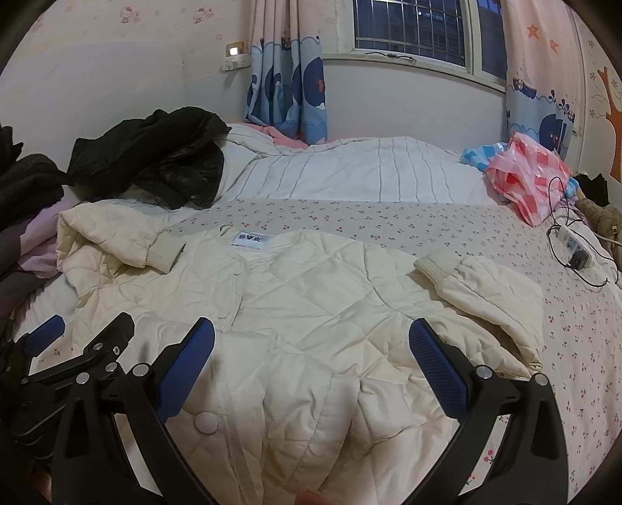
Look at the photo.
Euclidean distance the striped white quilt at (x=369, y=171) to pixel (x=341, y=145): 26.6 cm
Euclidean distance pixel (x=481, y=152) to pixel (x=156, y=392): 105.3 cm
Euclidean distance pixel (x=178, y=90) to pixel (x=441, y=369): 131.3 cm
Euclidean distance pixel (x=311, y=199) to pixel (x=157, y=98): 91.4 cm
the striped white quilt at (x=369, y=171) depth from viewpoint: 67.3 cm
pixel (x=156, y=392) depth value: 6.2 cm
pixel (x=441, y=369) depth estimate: 7.8 cm
